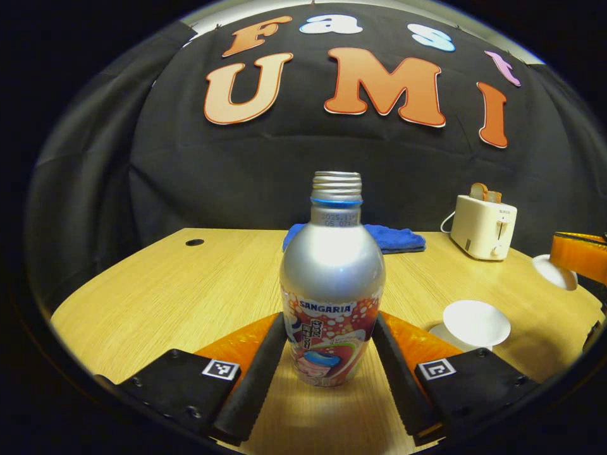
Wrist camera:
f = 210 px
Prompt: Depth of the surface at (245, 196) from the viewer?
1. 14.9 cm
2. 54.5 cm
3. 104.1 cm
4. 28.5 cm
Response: 2. 54.5 cm

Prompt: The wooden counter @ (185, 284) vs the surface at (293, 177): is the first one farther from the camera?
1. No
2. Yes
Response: 1. No

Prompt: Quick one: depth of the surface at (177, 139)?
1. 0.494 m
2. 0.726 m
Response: 1. 0.494 m

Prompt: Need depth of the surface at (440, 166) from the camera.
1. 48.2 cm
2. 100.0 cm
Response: 1. 48.2 cm

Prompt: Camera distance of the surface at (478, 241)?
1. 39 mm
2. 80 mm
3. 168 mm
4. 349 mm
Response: 4. 349 mm

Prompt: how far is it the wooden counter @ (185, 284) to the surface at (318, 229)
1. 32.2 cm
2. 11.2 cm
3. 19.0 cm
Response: 1. 32.2 cm

